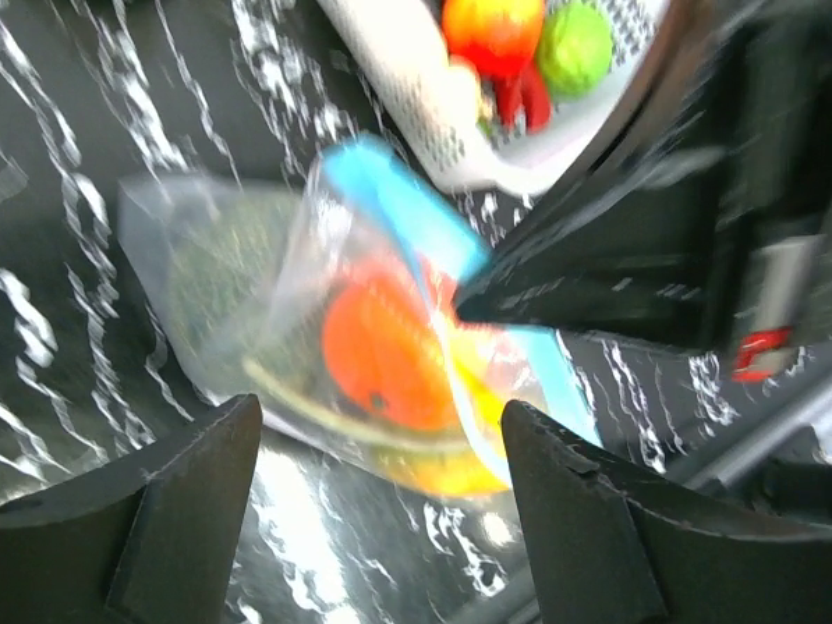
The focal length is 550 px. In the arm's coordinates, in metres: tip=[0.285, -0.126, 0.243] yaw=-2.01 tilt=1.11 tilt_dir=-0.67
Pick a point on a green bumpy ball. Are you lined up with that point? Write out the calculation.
Green bumpy ball: pixel (576, 45)
Where the gripper would land, going straight down: (235, 430)
Offset right in the picture ≈ 0.238 m
Offset up in the picture ≈ 0.313 m
Picture right, in the arm's axes = (cos(yaw), sin(yaw)) = (cos(-2.01), sin(-2.01)) = (-0.425, -0.905)
Picture up, in the arm's axes = (-sin(yaw), cos(yaw)) = (0.905, -0.425)
Move = offset right · picture right + offset up · picture up = 0.238 · (-0.425, -0.905) + 0.313 · (0.905, -0.425) = (0.182, -0.348) m
New position = tip + move = (0.285, -0.126) + (0.182, -0.348) = (0.467, -0.474) m
Length of the move = √(0.182² + (-0.348)²) = 0.393 m
Lined up (within 0.02 m)? 0.393 ≥ 0.02, so no
